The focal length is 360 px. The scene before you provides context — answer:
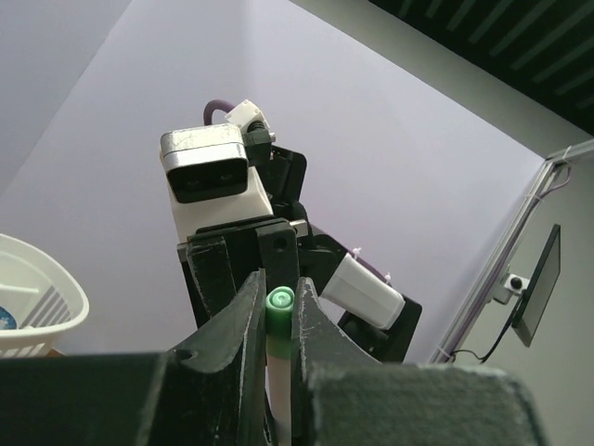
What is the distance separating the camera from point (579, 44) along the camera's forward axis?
1917 millimetres

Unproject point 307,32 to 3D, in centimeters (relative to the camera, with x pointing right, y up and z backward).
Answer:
(1.0, 41.9, -78.1)

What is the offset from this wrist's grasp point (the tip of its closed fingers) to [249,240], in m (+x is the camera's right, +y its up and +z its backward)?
(-0.022, 0.016, -0.055)

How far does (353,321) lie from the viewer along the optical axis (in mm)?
504

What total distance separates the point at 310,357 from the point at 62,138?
0.94m

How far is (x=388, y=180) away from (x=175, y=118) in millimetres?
487

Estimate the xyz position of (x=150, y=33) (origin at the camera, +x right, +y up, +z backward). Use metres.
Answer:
(-0.340, 0.429, -0.800)

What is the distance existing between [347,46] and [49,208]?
0.75 meters

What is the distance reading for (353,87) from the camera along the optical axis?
0.78 metres

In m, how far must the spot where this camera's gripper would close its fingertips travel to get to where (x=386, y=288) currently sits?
0.35

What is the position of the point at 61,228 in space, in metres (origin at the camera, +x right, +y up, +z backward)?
(-0.542, -0.005, -0.805)

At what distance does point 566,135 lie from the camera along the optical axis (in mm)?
2190

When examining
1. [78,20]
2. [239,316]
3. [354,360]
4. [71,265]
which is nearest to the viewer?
[354,360]

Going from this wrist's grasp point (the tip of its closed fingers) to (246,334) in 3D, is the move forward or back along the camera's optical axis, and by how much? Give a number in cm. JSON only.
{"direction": "back", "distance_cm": 5.9}

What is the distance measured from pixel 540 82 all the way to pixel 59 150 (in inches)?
97.32

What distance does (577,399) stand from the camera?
7.146 ft

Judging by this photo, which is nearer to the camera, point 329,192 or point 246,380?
point 246,380

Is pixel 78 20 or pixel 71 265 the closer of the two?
pixel 78 20

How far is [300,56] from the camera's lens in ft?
2.56

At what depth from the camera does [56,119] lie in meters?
0.81

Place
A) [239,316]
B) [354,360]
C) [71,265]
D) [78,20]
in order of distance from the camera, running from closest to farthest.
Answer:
[354,360] < [239,316] < [78,20] < [71,265]

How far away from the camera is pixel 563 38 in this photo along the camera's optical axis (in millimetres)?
1934

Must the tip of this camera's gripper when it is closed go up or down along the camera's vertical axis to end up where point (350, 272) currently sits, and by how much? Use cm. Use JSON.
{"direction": "down", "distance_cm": 2.9}

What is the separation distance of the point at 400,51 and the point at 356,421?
2.43m

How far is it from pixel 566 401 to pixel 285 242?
275.7 centimetres

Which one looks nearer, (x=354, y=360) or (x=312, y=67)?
(x=354, y=360)

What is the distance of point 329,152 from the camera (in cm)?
77.6
